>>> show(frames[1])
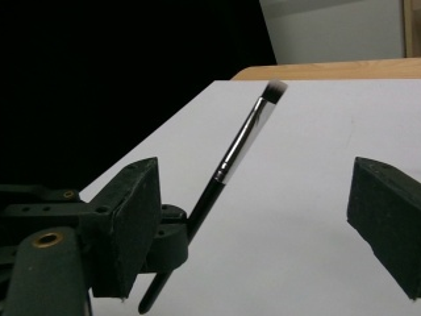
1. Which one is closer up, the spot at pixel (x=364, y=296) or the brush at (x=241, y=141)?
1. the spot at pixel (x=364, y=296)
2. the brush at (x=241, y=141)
2.
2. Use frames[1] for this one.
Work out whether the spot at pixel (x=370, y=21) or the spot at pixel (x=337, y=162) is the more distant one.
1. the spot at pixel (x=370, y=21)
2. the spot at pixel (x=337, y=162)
1.
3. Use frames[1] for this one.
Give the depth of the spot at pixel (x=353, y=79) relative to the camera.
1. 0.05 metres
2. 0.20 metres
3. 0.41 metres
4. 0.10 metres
3.
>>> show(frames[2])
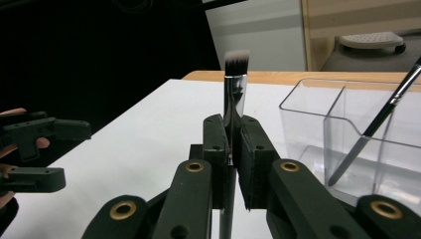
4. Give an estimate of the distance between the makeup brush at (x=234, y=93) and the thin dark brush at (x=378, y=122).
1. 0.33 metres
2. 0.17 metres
2.
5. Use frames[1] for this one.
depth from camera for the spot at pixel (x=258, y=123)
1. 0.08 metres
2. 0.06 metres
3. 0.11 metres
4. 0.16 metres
3.
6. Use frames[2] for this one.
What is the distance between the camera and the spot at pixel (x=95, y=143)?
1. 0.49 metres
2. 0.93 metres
1.
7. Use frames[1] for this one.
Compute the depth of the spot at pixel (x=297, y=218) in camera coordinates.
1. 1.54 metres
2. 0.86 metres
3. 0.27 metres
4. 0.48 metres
3.
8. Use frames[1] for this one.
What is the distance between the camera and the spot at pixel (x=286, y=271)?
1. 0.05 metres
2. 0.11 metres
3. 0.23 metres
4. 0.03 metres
3.
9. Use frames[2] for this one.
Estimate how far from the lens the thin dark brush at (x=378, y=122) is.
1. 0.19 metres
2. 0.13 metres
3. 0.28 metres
1.
